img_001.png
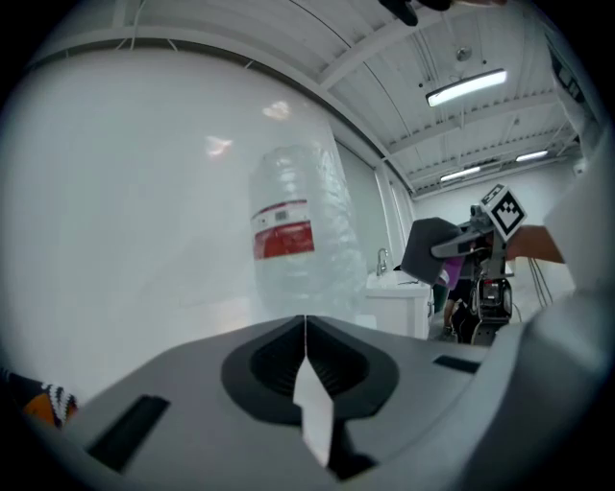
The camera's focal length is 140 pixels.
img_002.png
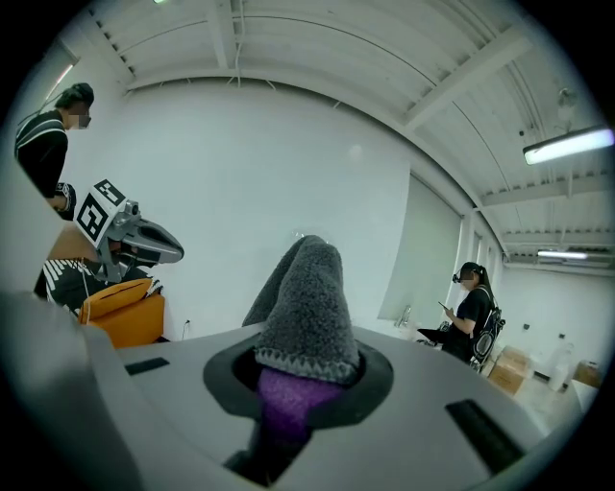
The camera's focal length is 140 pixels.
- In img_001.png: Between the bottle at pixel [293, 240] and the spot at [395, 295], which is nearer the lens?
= bottle at pixel [293, 240]
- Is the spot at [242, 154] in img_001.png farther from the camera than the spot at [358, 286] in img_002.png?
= No.
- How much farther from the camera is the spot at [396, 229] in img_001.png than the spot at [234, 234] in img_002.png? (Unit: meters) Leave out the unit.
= 1.392
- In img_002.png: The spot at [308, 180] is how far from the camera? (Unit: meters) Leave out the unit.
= 1.047
